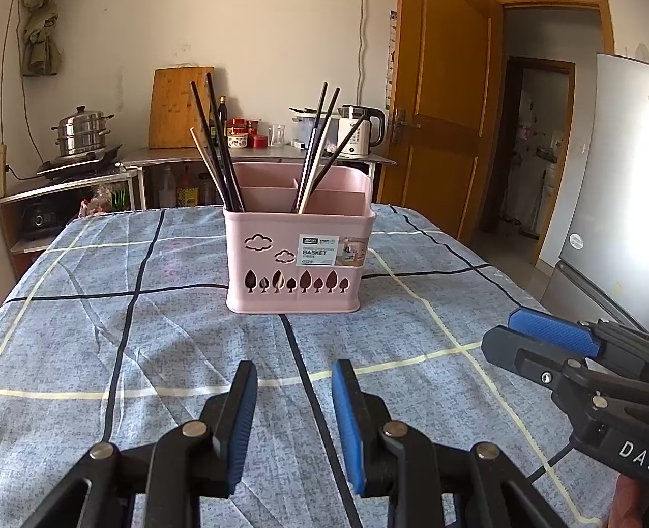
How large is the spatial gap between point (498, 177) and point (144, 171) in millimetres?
3195

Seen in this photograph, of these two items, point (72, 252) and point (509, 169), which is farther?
point (509, 169)

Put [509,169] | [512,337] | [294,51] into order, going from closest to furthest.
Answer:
[512,337], [294,51], [509,169]

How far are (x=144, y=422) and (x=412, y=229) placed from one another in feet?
1.834

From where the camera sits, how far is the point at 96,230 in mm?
458

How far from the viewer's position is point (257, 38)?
51.59 inches

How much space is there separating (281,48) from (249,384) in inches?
69.25

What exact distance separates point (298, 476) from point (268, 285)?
19.3 cm

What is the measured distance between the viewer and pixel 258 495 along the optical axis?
15.0 cm

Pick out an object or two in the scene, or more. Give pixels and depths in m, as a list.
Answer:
- pink basket [297,265]: 0.309 m
- table [58,346]: 0.216 m

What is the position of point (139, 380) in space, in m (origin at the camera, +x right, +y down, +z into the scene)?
(-0.149, 0.093, 0.210)

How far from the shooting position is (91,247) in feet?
1.328

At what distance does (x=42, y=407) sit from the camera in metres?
0.156

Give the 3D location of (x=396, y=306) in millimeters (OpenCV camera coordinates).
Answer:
(84, 47, 351)

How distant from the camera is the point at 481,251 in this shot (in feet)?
8.411

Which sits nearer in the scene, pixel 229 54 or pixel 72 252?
pixel 72 252

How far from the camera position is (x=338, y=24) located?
139.4cm

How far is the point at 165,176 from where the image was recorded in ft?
4.401
